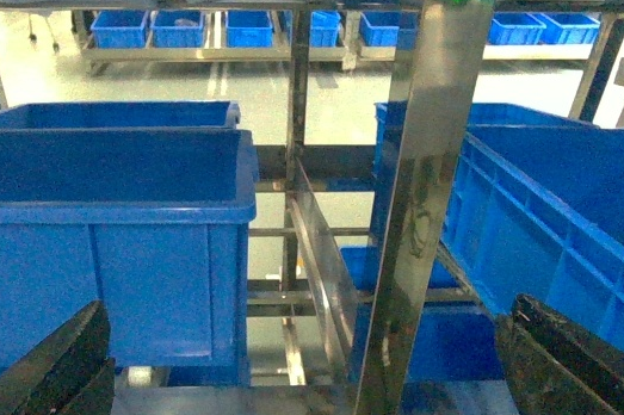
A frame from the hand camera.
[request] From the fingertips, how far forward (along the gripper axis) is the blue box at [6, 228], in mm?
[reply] Around 263 mm forward.
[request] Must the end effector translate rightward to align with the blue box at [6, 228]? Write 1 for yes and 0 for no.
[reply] 0
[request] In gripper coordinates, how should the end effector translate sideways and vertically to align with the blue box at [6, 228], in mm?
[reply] You'd move 228 mm left and 157 mm down.
